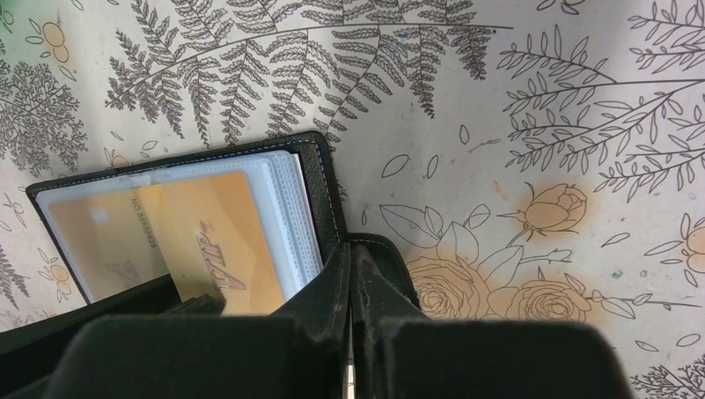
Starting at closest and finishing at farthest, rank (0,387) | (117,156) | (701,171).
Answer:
(701,171), (0,387), (117,156)

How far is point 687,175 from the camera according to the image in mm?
112

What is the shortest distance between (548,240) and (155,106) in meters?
0.163

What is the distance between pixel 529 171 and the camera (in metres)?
0.125

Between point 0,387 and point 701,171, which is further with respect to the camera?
point 0,387

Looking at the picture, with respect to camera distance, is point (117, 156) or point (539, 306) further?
point (117, 156)

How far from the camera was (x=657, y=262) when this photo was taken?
0.123m

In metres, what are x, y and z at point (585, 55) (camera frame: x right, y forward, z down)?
(0.068, 0.110, -0.042)

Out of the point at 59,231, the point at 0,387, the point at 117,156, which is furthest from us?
the point at 59,231

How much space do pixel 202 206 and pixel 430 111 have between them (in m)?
0.096

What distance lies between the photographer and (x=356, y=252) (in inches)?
5.30

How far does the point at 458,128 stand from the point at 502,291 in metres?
0.063

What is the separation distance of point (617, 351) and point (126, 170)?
216 mm

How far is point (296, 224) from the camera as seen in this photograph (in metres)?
0.146

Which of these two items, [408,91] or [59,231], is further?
[59,231]

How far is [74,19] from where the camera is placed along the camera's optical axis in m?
0.157

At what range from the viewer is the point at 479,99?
0.122 m

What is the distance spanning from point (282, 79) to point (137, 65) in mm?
65

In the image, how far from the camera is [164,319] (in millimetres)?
34

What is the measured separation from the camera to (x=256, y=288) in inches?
6.30

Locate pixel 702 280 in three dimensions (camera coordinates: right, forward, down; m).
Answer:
(0.113, 0.120, 0.026)

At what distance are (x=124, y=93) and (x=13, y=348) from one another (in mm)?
106

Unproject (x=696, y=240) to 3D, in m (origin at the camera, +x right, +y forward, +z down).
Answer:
(0.108, 0.117, 0.013)
